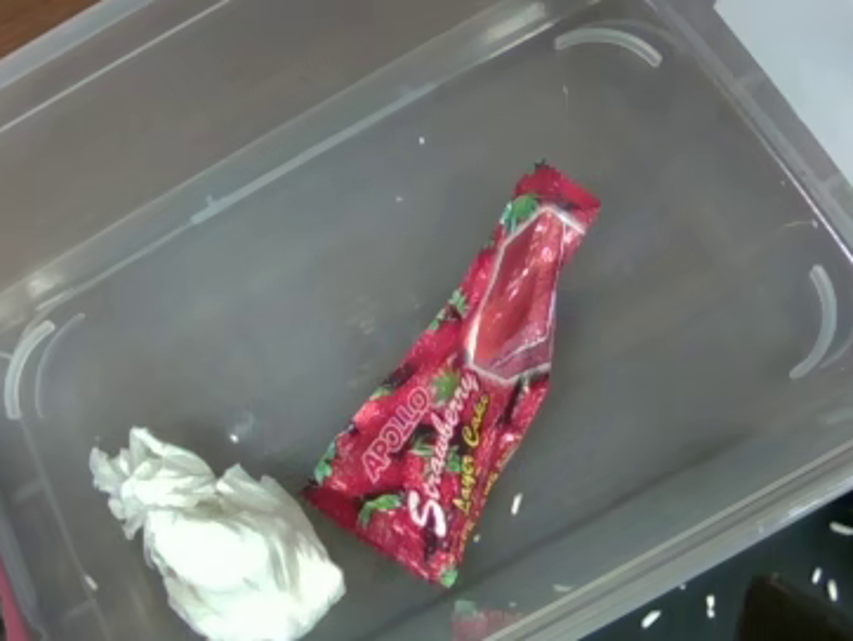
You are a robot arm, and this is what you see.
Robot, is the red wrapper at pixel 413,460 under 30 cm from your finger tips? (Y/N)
Y

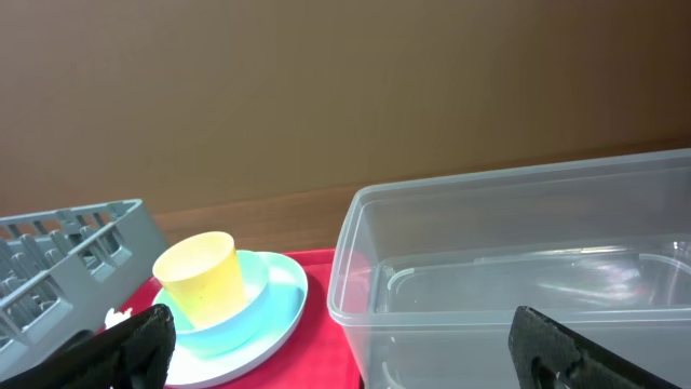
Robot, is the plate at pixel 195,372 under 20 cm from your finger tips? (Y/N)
N

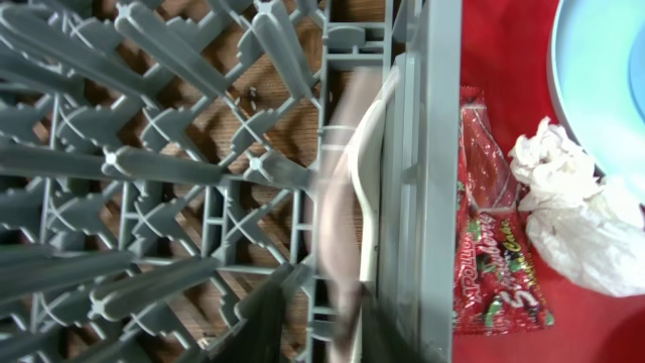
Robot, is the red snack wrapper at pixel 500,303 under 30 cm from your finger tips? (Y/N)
Y

